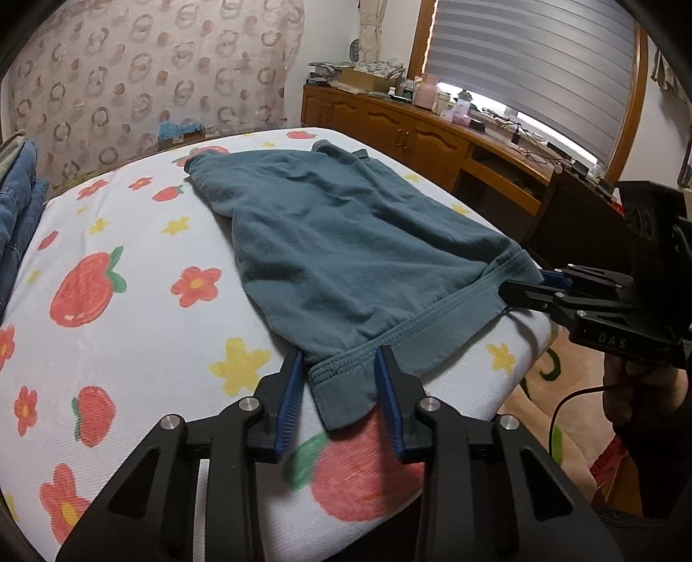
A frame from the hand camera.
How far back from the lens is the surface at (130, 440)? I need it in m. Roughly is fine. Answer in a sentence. The distance between the lens and the surface at (130, 440) is 0.09 meters.
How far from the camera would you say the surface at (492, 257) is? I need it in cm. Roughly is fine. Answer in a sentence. The surface at (492, 257) appears at a camera distance of 20 centimeters.
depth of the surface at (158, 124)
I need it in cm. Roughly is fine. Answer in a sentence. From the lens, the surface at (158, 124) is about 133 centimeters away.
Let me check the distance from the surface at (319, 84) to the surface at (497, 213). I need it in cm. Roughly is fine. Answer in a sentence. The distance of the surface at (319, 84) from the surface at (497, 213) is about 165 centimeters.
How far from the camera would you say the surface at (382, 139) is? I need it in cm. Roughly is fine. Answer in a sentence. The distance between the lens and the surface at (382, 139) is 146 centimeters.
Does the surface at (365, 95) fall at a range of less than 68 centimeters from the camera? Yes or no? No
